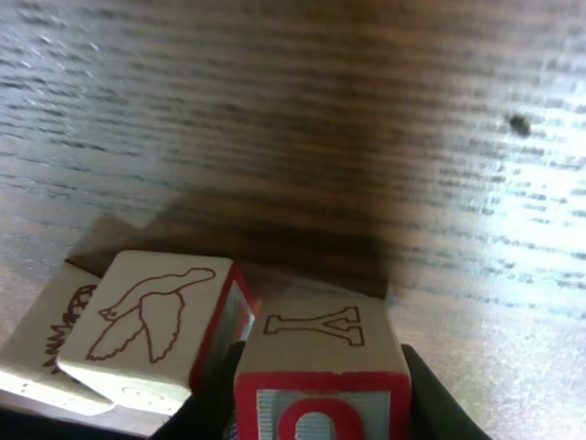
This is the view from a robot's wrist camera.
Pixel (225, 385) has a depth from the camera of 2.8in.
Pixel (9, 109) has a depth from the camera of 2.8in.
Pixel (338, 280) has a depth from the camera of 3.5in.
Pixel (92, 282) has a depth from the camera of 4.3in.
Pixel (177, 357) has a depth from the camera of 3.1in.
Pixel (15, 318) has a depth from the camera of 6.2in.
